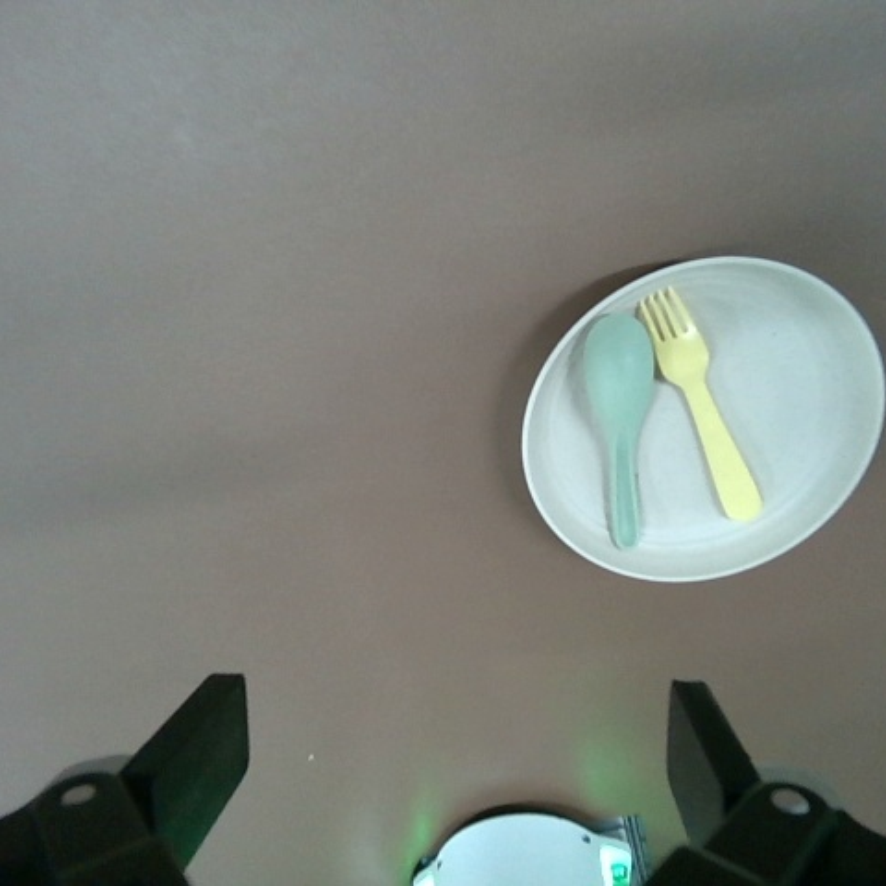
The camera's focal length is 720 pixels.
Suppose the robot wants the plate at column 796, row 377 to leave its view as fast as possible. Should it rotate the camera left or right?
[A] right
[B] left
[B] left
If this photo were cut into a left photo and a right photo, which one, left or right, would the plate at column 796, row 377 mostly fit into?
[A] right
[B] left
[A] right
